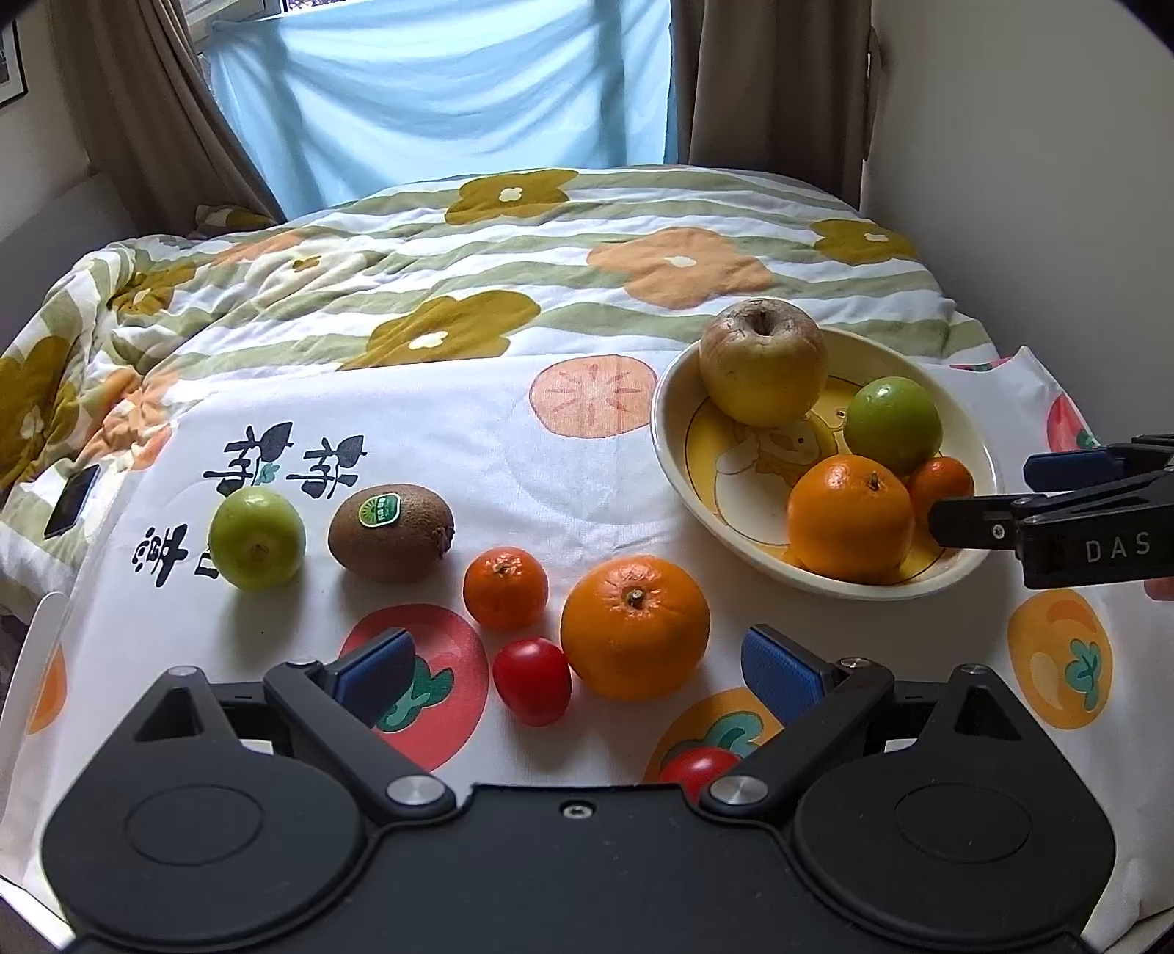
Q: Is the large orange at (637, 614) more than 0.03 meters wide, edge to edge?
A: yes
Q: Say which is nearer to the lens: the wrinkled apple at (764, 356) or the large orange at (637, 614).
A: the large orange
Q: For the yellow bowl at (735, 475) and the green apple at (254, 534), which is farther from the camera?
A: the yellow bowl
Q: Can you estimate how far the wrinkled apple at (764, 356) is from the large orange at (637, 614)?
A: approximately 0.146 meters
